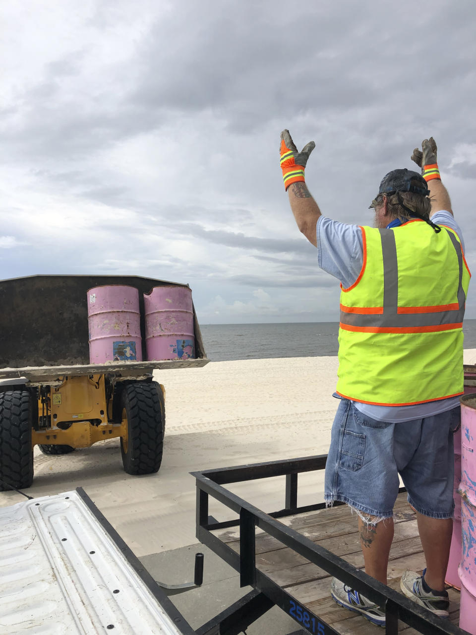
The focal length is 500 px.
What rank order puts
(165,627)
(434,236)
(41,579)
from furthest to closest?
1. (434,236)
2. (41,579)
3. (165,627)

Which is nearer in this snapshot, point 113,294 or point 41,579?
point 41,579

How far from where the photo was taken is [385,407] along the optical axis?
2.21 metres

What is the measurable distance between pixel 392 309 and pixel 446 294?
276 millimetres

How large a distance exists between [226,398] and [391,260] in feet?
35.9

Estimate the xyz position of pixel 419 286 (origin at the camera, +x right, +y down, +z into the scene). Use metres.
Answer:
(0.78, -0.13, 2.17)

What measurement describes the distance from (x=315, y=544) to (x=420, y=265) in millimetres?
1247

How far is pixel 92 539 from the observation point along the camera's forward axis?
2.11m

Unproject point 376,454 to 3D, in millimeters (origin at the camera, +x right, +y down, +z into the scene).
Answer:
(614, 605, 2232)

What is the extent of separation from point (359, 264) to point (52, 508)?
186 centimetres

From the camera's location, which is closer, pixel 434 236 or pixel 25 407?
pixel 434 236

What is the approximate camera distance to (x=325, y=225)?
2268 mm

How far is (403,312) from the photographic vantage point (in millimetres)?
2178

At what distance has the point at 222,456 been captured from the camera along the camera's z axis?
24.3 ft

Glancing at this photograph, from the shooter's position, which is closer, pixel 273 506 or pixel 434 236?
pixel 434 236

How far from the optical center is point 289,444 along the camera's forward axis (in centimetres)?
809

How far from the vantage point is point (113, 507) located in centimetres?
533

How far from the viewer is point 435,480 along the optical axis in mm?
2350

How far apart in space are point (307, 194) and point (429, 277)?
692 millimetres

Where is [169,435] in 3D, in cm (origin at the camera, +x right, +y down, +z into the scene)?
(-120, 207, 884)

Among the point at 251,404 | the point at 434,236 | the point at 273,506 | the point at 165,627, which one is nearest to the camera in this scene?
the point at 165,627

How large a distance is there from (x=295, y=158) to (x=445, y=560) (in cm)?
207

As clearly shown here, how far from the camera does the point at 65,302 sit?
7.30 m
